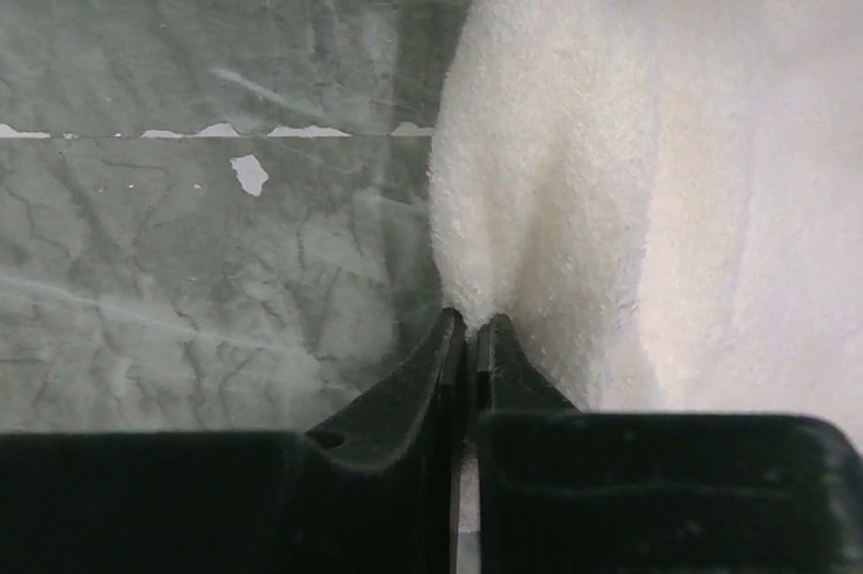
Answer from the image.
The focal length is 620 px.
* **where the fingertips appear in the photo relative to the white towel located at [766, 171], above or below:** Below.
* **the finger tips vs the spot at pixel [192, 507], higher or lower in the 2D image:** Higher.
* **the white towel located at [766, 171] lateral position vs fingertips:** Right: 0.088 metres.
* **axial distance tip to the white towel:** 0.062 metres.
